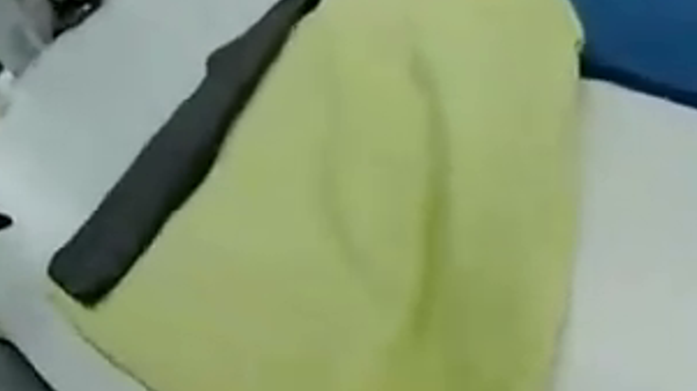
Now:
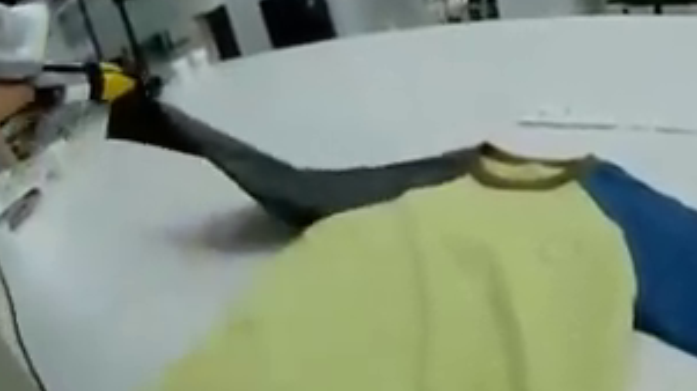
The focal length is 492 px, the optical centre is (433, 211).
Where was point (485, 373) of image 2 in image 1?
[400, 149]
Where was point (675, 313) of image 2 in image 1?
[634, 59]
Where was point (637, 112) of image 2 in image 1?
out of view
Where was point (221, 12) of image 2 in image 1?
out of view
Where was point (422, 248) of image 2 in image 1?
[337, 46]
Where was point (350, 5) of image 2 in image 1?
out of view
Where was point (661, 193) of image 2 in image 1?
out of view
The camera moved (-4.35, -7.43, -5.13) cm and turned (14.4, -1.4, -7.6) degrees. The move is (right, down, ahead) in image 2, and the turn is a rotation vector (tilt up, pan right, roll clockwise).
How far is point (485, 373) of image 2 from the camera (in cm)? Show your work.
Match in image 1: (400, 149)
Lens distortion: too large to triangulate
Estimated depth ≈ 30.0 cm
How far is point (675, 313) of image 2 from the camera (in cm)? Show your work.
Match in image 1: (634, 59)
Lens distortion: too large to triangulate
Estimated depth ≈ 30.0 cm
